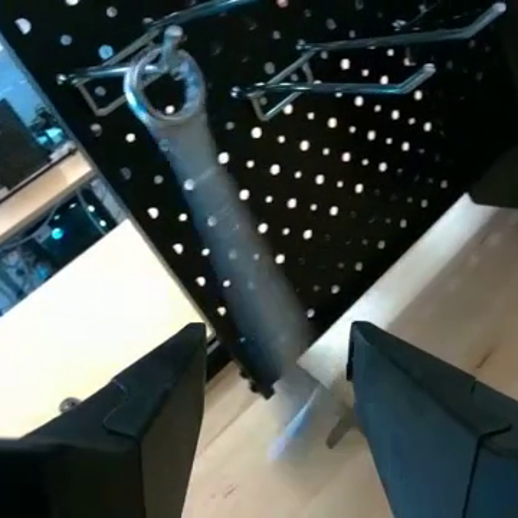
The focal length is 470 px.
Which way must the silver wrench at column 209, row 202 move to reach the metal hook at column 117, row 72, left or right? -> Left.
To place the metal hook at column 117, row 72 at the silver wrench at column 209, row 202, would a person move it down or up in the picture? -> Down.
